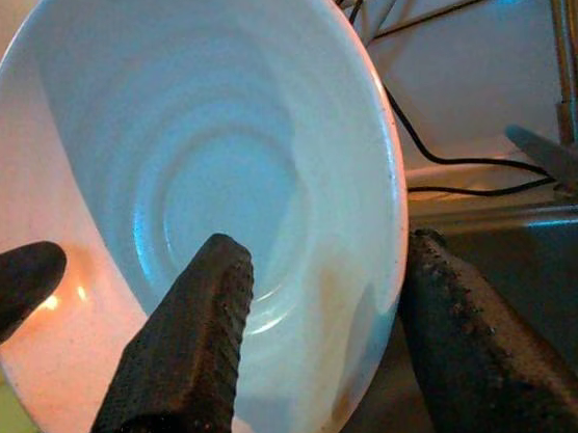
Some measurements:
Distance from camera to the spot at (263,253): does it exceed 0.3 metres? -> no
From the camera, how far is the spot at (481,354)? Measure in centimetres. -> Looks like 6.3 centimetres.
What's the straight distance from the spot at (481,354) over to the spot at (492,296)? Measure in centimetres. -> Approximately 1.1 centimetres.
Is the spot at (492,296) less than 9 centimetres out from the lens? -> yes
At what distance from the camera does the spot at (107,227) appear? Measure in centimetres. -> Looks like 17.3 centimetres.
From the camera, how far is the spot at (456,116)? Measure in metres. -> About 0.446 metres from the camera.
